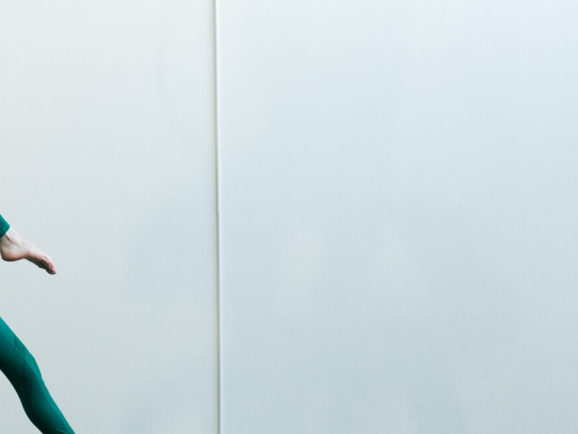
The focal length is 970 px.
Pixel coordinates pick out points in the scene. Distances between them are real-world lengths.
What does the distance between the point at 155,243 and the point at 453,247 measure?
1.46 metres

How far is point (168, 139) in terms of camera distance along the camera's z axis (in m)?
4.64

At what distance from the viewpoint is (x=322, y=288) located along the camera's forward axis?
4.80m

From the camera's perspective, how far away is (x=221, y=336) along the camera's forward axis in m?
4.65

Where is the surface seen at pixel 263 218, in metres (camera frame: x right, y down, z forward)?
(-0.13, 0.01, 4.74)

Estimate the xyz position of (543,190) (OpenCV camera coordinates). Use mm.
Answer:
(1228, -140, 5076)

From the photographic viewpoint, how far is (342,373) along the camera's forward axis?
15.8ft

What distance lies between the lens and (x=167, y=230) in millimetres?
4623

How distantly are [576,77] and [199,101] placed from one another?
1906 mm

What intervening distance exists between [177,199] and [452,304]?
1.43 m

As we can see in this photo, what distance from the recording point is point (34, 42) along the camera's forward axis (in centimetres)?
450

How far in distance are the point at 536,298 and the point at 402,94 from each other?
3.89 ft

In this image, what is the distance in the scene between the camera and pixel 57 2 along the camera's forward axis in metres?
4.53

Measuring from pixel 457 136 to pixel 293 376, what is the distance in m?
1.43

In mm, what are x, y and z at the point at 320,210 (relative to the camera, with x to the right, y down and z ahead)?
(139, -36, 4811)

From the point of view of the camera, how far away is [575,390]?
506 centimetres

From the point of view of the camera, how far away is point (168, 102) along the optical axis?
4643 mm

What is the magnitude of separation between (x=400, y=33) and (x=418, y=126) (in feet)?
1.55
